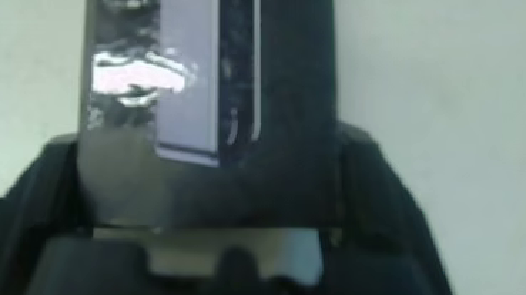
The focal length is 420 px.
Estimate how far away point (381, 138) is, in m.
0.129
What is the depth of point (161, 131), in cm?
9.1
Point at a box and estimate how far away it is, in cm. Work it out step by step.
Position in the image: (207, 124)
Edge pixels: (86, 27), (332, 27)
Size in pixels = 332 − 86 = 246 px
Actual size ≈ 5.7 cm
Depth = focal length × actual size ÷ size in pixels = 420 × 5.7 ÷ 246 = 9.7 cm
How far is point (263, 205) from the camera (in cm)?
8.6
